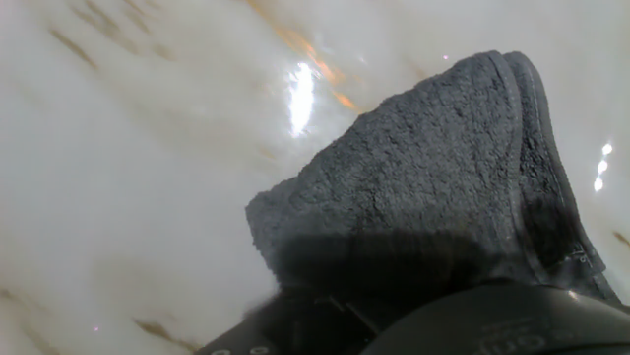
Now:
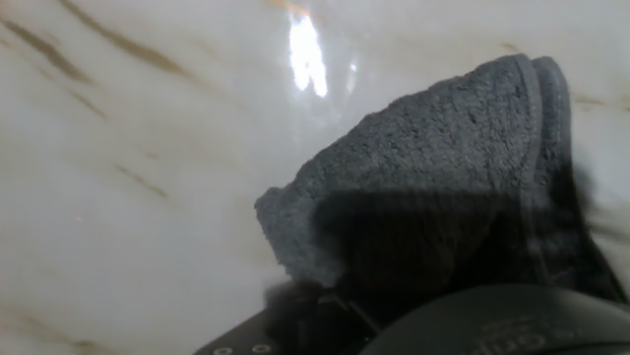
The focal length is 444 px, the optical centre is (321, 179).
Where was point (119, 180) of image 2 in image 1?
out of view
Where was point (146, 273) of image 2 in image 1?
out of view
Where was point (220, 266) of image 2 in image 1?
out of view
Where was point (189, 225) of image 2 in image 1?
out of view
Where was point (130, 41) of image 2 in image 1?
out of view
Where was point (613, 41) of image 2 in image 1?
hidden
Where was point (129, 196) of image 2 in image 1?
out of view
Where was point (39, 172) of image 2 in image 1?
out of view
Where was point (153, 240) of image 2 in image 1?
out of view
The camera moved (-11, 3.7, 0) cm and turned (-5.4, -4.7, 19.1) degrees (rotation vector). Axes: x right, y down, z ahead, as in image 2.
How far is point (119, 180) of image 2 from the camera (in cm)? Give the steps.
In image 1: out of view, so can't triangulate
Estimated depth ~ 23.1 cm
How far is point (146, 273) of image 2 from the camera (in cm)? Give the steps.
In image 1: out of view, so can't triangulate
Estimated depth ~ 23.8 cm
